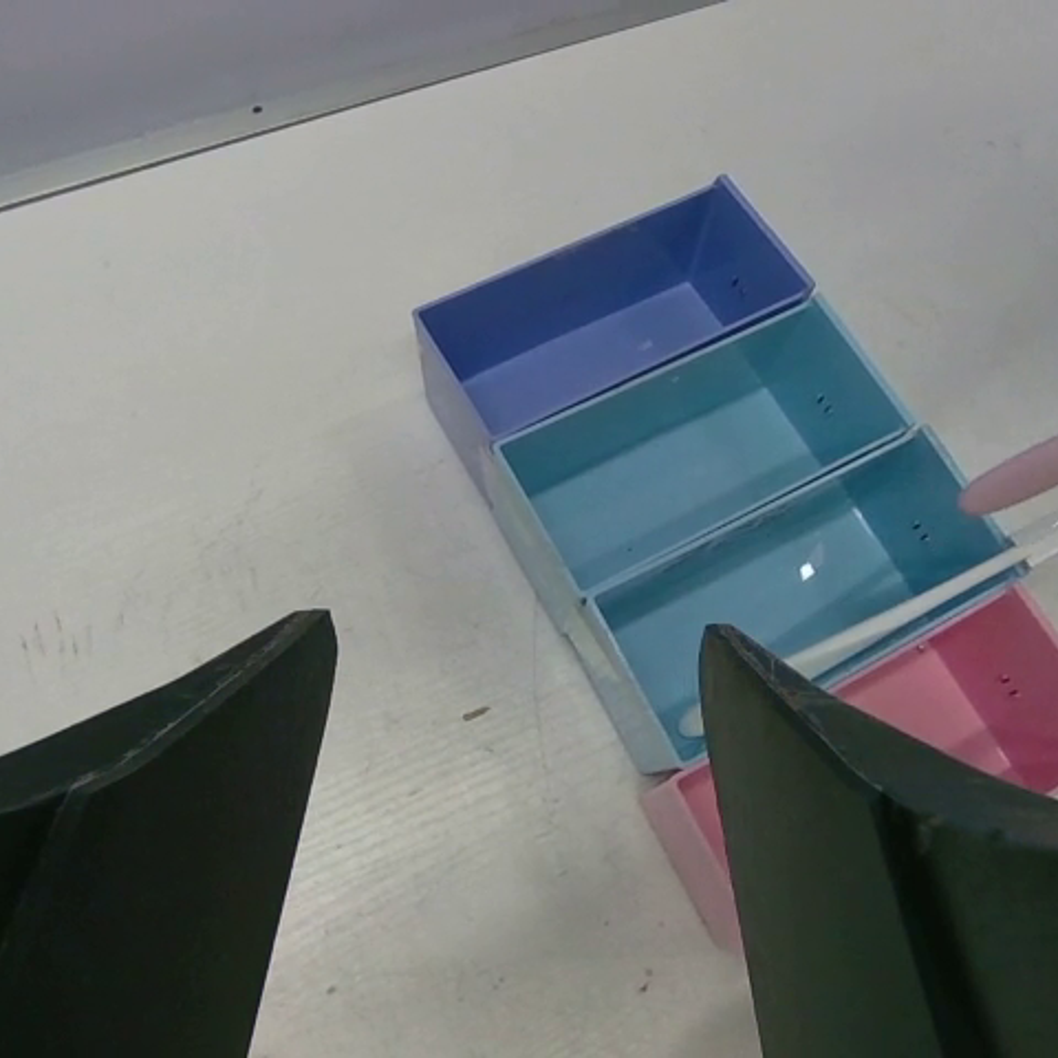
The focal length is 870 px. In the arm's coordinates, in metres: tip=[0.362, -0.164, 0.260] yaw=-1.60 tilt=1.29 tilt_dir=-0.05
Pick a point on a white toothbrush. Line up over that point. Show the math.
White toothbrush: pixel (1048, 541)
Going straight down, the gripper lands at: (491, 800)
Gap right in the image ≈ 0.234 m
Gap up in the image ≈ 0.104 m
Image right, in the arm's axes = (cos(yaw), sin(yaw)) = (cos(-1.60), sin(-1.60)) = (-0.029, -1.000)
Image up, in the arm's axes = (-sin(yaw), cos(yaw)) = (1.000, -0.029)
Move = gap right * image right + gap up * image up = 0.234 * (-0.029, -1.000) + 0.104 * (1.000, -0.029) = (0.097, -0.237) m
Target = tip + move = (0.362, -0.164) + (0.097, -0.237) = (0.459, -0.401) m
Distance to move = sqrt(0.097^2 + (-0.237)^2) = 0.256 m
Lined up before the move (within 0.02 m)? 0.256 >= 0.02, so no
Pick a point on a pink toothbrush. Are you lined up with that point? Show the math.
Pink toothbrush: pixel (1048, 463)
Going straight down, the gripper lands at: (491, 800)
Gap right in the image ≈ 0.165 m
Gap up in the image ≈ 0.084 m
Image right, in the arm's axes = (cos(yaw), sin(yaw)) = (cos(-1.60), sin(-1.60)) = (-0.029, -1.000)
Image up, in the arm's axes = (-sin(yaw), cos(yaw)) = (1.000, -0.029)
Move = gap right * image right + gap up * image up = 0.165 * (-0.029, -1.000) + 0.084 * (1.000, -0.029) = (0.079, -0.167) m
Target = tip + move = (0.362, -0.164) + (0.079, -0.167) = (0.441, -0.331) m
Distance to move = sqrt(0.079^2 + (-0.167)^2) = 0.185 m
Lined up (within 0.02 m)? 0.185 >= 0.02, so no
